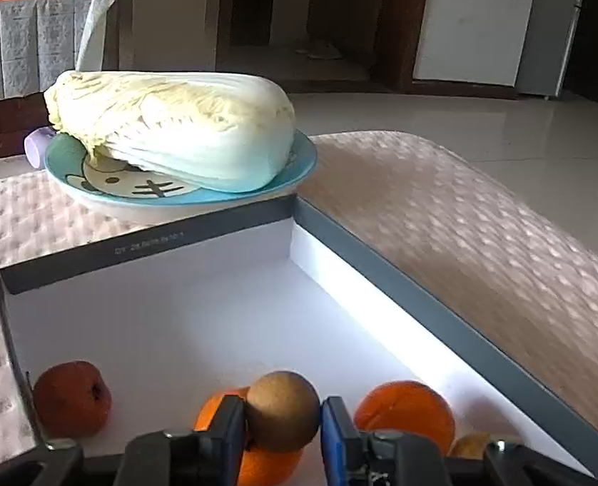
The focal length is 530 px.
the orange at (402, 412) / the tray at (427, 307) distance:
6.2 cm
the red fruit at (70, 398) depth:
18.4 cm
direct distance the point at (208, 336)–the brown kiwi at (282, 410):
12.4 cm
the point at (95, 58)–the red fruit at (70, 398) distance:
152.4 cm
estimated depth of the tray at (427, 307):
23.9 cm
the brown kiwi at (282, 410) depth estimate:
14.0 cm
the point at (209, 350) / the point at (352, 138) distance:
33.7 cm
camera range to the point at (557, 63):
308.0 cm
